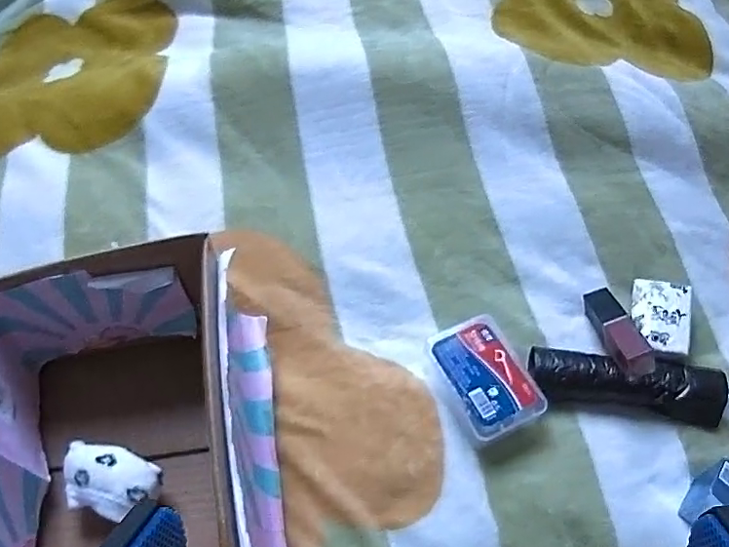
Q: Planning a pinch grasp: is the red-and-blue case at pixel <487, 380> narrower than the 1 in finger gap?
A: no
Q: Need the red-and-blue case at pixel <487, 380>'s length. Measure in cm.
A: 7.9 cm
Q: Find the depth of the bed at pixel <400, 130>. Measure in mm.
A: 479 mm
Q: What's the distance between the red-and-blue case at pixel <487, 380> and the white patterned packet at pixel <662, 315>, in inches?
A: 5.7 in
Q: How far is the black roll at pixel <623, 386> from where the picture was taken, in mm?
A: 394 mm
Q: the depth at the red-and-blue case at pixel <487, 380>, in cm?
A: 37.9 cm
